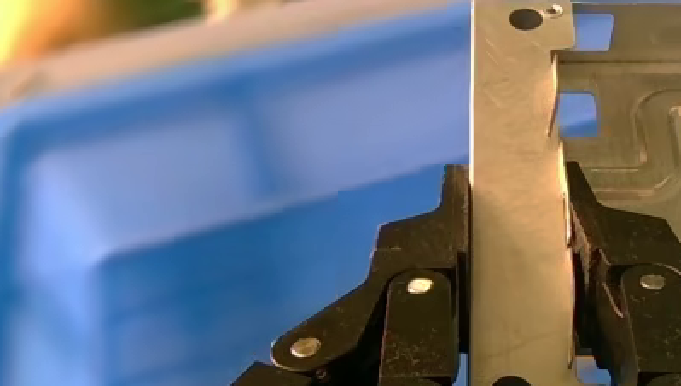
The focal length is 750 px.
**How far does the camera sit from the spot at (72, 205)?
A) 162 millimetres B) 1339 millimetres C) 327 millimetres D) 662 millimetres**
C

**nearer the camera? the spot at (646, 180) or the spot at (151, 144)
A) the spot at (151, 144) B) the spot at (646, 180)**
B

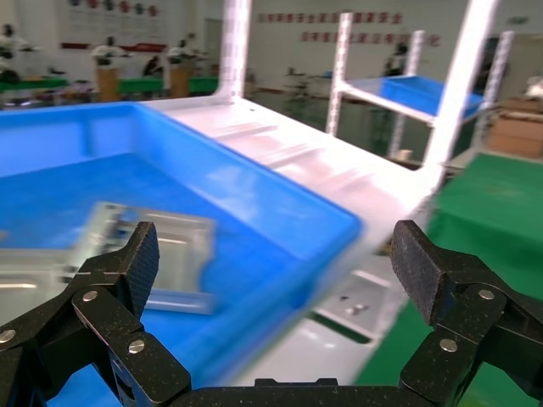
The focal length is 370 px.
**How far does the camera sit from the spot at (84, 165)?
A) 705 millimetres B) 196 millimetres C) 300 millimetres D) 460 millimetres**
D

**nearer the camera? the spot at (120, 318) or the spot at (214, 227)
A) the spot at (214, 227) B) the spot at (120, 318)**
B

